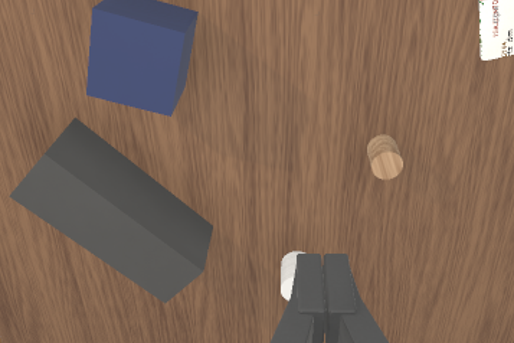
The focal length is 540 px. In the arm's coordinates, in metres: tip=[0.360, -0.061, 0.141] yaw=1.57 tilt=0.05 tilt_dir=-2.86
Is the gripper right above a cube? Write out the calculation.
Cube: pixel (140, 52)
Where the gripper would land: (304, 36)
Gap right in the picture ≈ -0.094 m
Gap up in the picture ≈ 0.003 m
Picture right, in the arm's axes = (cos(yaw), sin(yaw)) = (cos(1.57), sin(1.57)) = (0.001, 1.000)
Picture up, in the arm's axes = (-sin(yaw), cos(yaw)) = (-1.000, 0.001)
Move = gap right × picture right + gap up × picture up = -0.094 × (0.001, 1.000) + 0.003 × (-1.000, 0.001) = (-0.003, -0.094) m
Goal = tip + move = (0.360, -0.061) + (-0.003, -0.094) = (0.357, -0.155) m
Distance to move = √((-0.003)² + (-0.094)²) = 0.094 m
Lined up (within 0.02 m)? 0.094 ≥ 0.02, so no
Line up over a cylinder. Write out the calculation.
Cylinder: pixel (385, 157)
Where the gripper would land: (304, 36)
Gap right in the picture ≈ 0.056 m
Gap up in the picture ≈ -0.072 m
Picture right, in the arm's axes = (cos(yaw), sin(yaw)) = (cos(1.57), sin(1.57)) = (0.001, 1.000)
Picture up, in the arm's axes = (-sin(yaw), cos(yaw)) = (-1.000, 0.001)
Move = gap right × picture right + gap up × picture up = 0.056 × (0.001, 1.000) + (-0.072) × (-1.000, 0.001) = (0.072, 0.056) m
Goal = tip + move = (0.360, -0.061) + (0.072, 0.056) = (0.432, -0.005) m
Distance to move = √(0.072² + 0.056²) = 0.091 m
Lined up before the move (within 0.02 m)? 0.091 ≥ 0.02, so no
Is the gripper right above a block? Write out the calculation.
Block: pixel (117, 212)
Where the gripper would land: (304, 36)
Gap right in the picture ≈ -0.122 m
Gap up in the picture ≈ -0.101 m
Picture right, in the arm's axes = (cos(yaw), sin(yaw)) = (cos(1.57), sin(1.57)) = (0.001, 1.000)
Picture up, in the arm's axes = (-sin(yaw), cos(yaw)) = (-1.000, 0.001)
Move = gap right × picture right + gap up × picture up = -0.122 × (0.001, 1.000) + (-0.101) × (-1.000, 0.001) = (0.101, -0.122) m
Goal = tip + move = (0.360, -0.061) + (0.101, -0.122) = (0.461, -0.183) m
Distance to move = √(0.101² + (-0.122)²) = 0.158 m
Lined up (within 0.02 m)? 0.158 ≥ 0.02, so no
